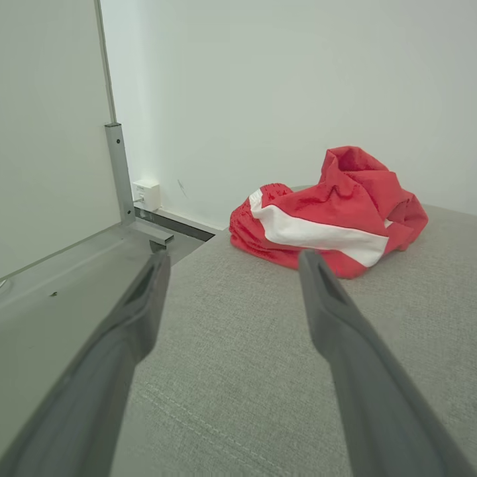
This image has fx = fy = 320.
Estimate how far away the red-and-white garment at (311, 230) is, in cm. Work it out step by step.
Real span ≈ 16.5 cm
Edge pixels: (263, 259), (398, 180)
Apparent span = √((398 - 263)² + (259 - 180)²) = 156 px
Depth = focal length × real span / apparent span = 320 × 16.5 / 156 = 33.8 cm
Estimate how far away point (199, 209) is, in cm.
100.5
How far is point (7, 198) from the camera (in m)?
0.712
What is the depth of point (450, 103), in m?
0.577
